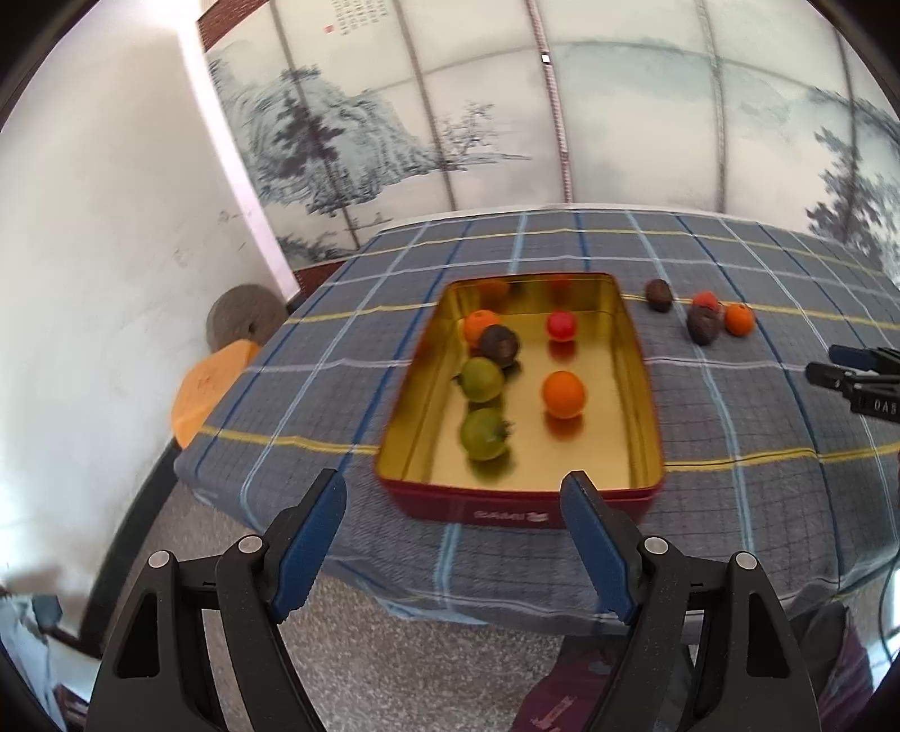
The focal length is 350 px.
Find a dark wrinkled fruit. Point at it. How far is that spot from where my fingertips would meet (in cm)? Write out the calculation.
Where the fingertips would meet: pixel (451, 471), depth ≈ 13.1 cm
Dark wrinkled fruit: pixel (498, 344), depth ≈ 29.6 cm
Ahead = object depth − fingertip depth = 29.6 − 13.1 = 16.5 cm
Right of the fingertips ≈ 4.1 cm
Down from the fingertips ≈ -6.6 cm
Distance = √(ahead² + right² + down²) = √(16.5² + 4.1² + (-6.6)²) = 18.2 cm
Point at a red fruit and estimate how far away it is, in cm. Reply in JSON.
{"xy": [561, 324], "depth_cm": 30.5}
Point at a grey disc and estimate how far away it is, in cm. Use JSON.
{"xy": [248, 311], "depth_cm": 144.1}
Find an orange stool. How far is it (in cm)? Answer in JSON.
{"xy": [207, 382], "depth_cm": 76.2}
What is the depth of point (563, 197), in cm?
91.0
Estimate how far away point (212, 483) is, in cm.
29.1
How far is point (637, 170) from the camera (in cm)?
75.2
